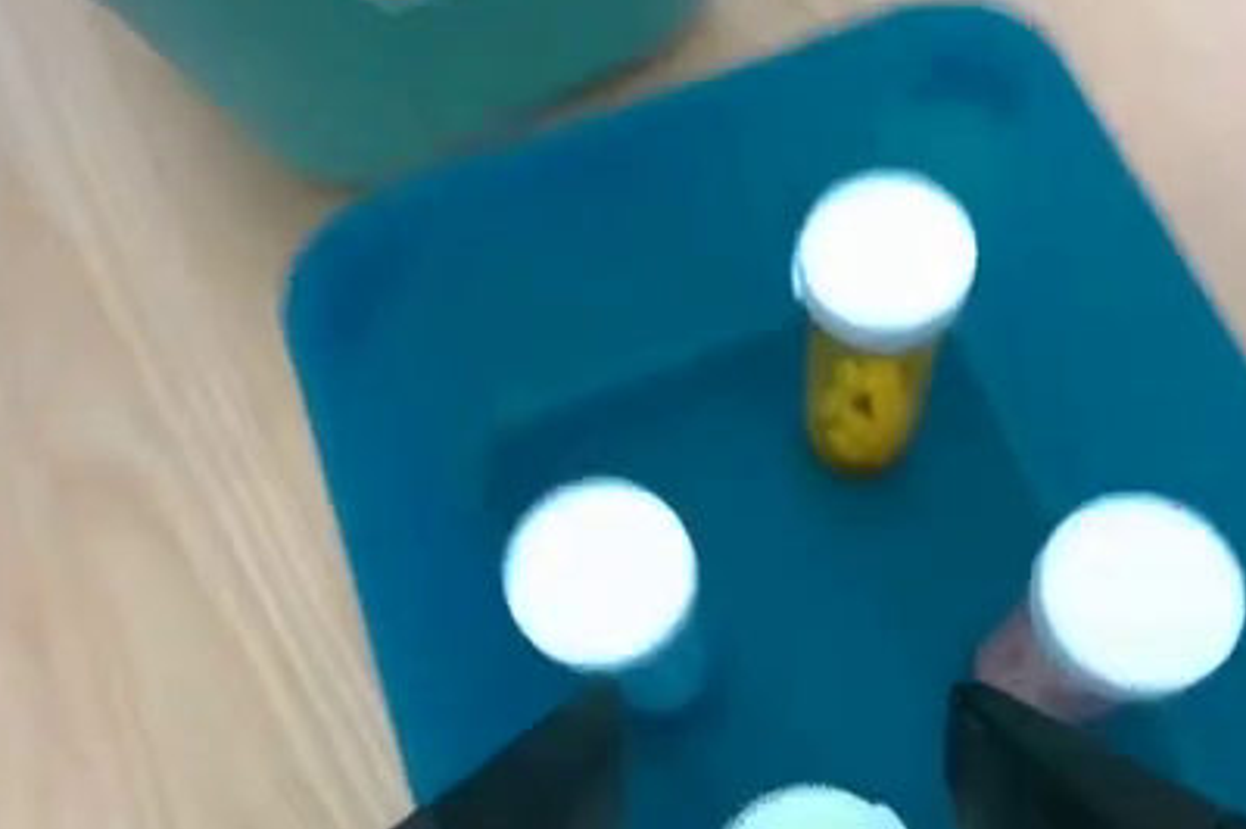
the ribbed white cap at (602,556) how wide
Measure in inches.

1.1 in

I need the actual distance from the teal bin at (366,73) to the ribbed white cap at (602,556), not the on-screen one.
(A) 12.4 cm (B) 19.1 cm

A

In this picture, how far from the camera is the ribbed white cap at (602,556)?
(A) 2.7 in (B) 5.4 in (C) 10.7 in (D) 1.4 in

B

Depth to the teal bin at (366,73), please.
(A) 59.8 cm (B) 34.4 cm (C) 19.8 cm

C

